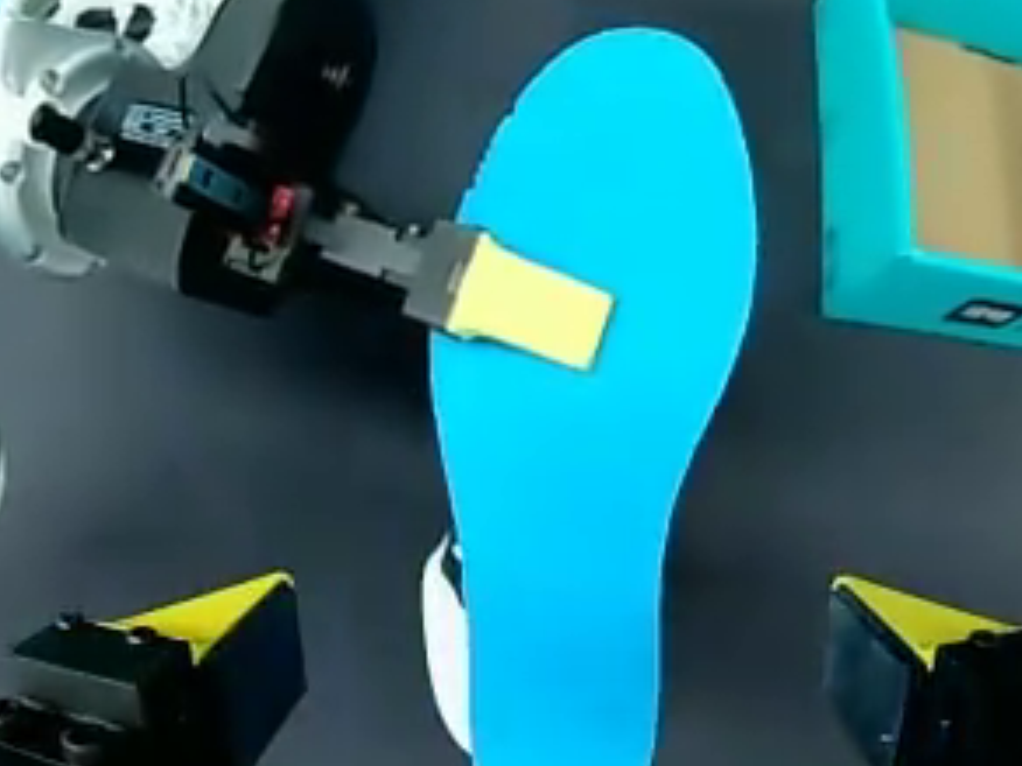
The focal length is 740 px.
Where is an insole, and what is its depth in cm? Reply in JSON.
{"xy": [614, 176], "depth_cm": 20.9}
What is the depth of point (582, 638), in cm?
20.6
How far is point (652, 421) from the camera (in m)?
0.201
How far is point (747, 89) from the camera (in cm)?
58.1
